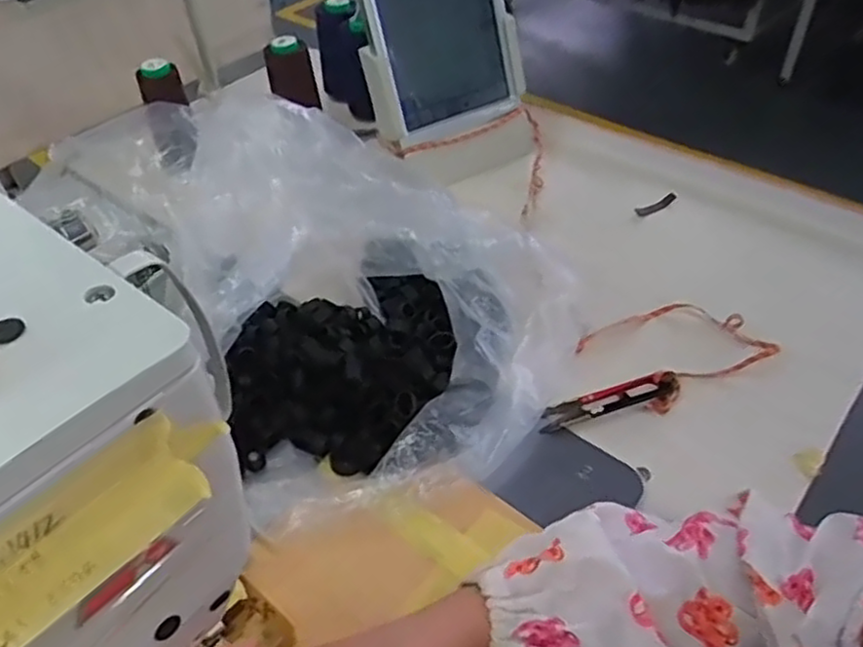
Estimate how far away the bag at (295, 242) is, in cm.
51.0
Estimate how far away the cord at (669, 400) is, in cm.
54.8
